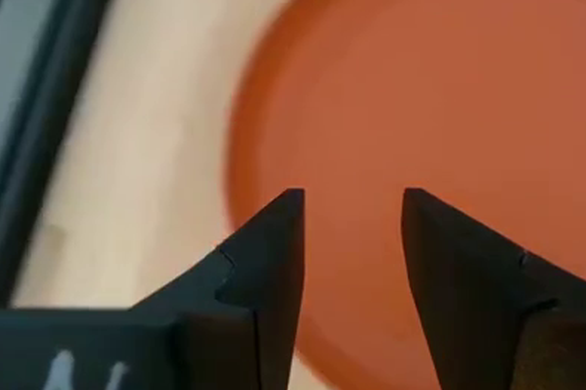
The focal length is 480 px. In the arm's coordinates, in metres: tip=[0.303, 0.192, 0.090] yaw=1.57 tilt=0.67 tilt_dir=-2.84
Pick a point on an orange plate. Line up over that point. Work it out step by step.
Orange plate: at (514, 63)
Spot straight below the gripper: (391, 240)
Gap right in the picture ≈ 0.052 m
Gap up in the picture ≈ 0.069 m
Picture right, in the arm's axes = (cos(yaw), sin(yaw)) = (cos(1.57), sin(1.57)) = (0.001, 1.000)
Picture up, in the arm's axes = (-sin(yaw), cos(yaw)) = (-1.000, 0.001)
Move = gap right · picture right + gap up · picture up = 0.052 · (0.001, 1.000) + 0.069 · (-1.000, 0.001) = (-0.069, 0.052) m
Goal = tip + move = (0.303, 0.192) + (-0.069, 0.052) = (0.234, 0.244) m
Distance to move = √((-0.069)² + 0.052²) = 0.086 m
Already lined up (within 0.02 m)? 0.086 ≥ 0.02, so no
